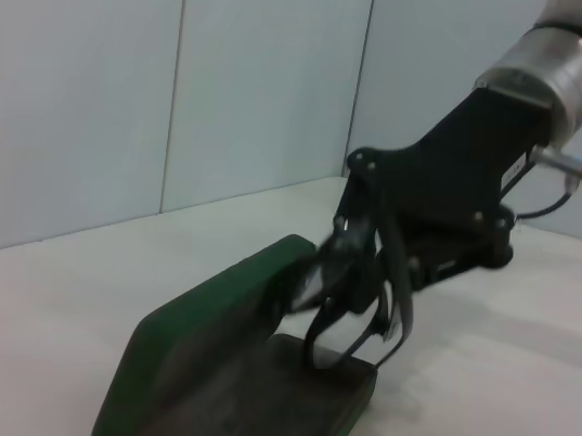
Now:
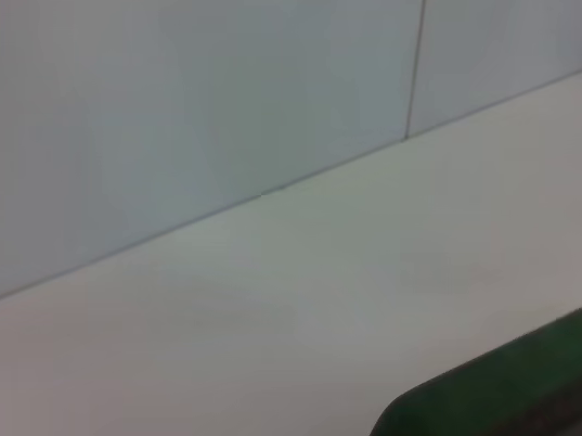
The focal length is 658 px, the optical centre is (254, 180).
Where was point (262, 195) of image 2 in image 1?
[22, 245]
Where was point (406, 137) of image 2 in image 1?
[160, 211]
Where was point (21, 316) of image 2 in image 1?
out of view
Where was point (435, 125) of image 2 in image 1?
[186, 204]
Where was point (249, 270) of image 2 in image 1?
out of view
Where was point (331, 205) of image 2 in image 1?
[81, 254]
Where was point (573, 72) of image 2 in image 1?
[309, 177]
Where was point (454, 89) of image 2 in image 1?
[202, 177]
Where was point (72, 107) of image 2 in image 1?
out of view
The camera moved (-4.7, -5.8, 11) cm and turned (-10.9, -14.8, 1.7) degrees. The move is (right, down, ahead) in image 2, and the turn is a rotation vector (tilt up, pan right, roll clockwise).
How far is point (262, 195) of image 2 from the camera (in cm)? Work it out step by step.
In image 1: (22, 245)
Lens distortion: small
With the camera's turn undone = (22, 245) rotated by (10.9, 14.8, -1.7) degrees = (201, 123)
Shift in y = 123 − 195 = -72 px
Pixels from centre = 123 − 180 = -57 px
Depth = (focal length × move down − pixels from centre × move ahead) / shift = (658 × (-5.8) − (-57) × 11) / (-72) = (-3816.4 − (-627)) / (-72) = -3189.4 / (-72) = 44.3 cm
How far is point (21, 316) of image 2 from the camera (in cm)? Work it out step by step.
In image 1: out of view, so can't triangulate
Estimated depth ≈ 31.6 cm
